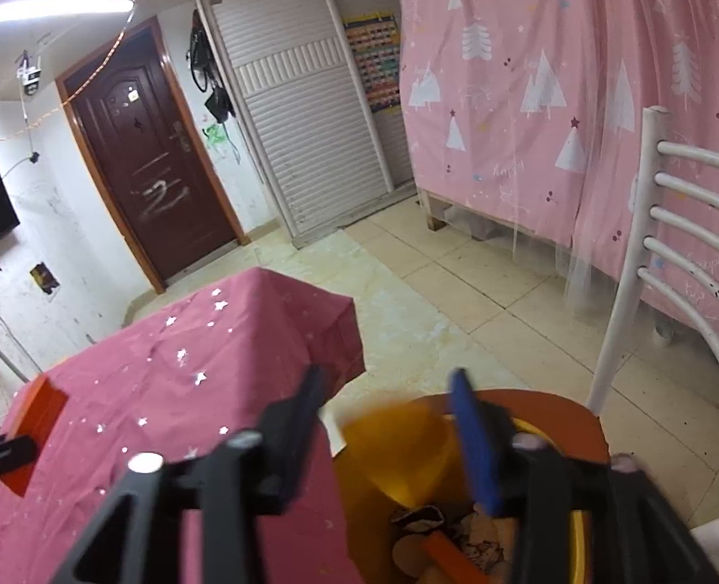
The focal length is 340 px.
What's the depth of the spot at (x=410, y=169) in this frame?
Approx. 2.30 meters.
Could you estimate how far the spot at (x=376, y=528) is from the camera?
Approx. 0.32 meters.
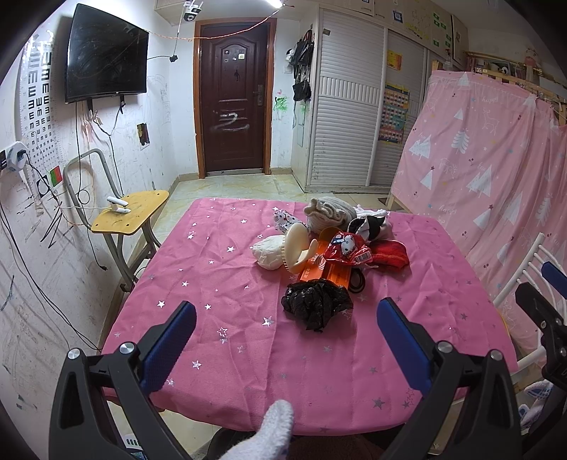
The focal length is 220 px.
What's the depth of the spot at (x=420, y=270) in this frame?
Approx. 0.31 meters.
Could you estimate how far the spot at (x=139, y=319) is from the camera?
Approx. 0.21 meters.
